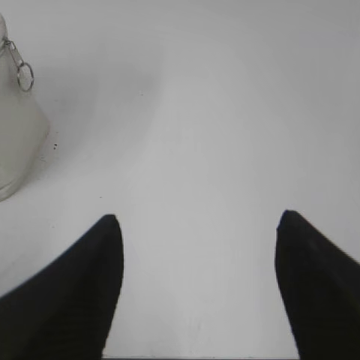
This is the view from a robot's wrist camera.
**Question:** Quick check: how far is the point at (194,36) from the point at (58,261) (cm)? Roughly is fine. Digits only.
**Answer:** 51

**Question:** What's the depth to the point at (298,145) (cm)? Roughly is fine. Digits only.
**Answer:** 42

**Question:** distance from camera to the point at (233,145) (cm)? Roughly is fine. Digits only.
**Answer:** 43

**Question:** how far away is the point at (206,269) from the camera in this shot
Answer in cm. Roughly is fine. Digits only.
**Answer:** 35

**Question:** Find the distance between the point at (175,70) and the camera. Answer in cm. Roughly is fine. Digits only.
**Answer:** 50

